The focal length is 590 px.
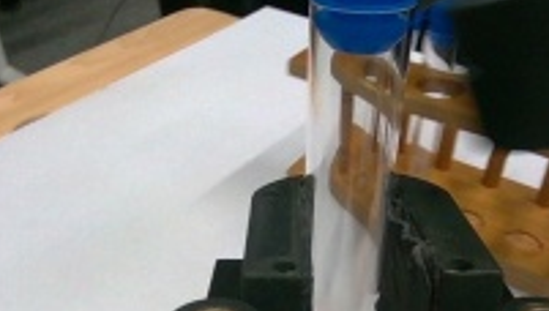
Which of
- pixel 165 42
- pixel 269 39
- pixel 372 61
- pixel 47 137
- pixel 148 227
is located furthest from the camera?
pixel 165 42

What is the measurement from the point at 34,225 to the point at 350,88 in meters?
0.302

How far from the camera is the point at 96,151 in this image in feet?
1.283

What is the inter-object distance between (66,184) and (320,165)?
314 mm

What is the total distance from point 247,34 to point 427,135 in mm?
211

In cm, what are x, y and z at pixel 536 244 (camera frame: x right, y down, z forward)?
(13.5, 4.6, 29.8)

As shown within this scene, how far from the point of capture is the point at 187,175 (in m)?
0.369

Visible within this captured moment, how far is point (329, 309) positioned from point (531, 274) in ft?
0.758

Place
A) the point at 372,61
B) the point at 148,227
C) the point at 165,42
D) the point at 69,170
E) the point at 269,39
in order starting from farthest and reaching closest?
1. the point at 165,42
2. the point at 269,39
3. the point at 69,170
4. the point at 148,227
5. the point at 372,61

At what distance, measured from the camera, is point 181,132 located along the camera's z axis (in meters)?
0.409

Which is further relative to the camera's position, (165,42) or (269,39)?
(165,42)

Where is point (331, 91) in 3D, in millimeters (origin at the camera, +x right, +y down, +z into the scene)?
(7, -8, 73)

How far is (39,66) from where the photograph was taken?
71.82 inches

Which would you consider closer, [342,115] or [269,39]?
[342,115]

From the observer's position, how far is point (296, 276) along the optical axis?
3.03 inches

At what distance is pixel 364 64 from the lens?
0.070m

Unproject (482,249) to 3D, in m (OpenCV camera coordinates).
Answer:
(0.028, 0.013, 0.079)

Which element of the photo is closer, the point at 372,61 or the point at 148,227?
the point at 372,61

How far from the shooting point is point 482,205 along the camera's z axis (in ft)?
1.059

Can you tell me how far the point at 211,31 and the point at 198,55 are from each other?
0.324 feet

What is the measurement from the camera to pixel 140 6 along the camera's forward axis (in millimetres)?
2204

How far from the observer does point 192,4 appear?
59.10 inches

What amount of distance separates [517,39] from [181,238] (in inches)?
10.30
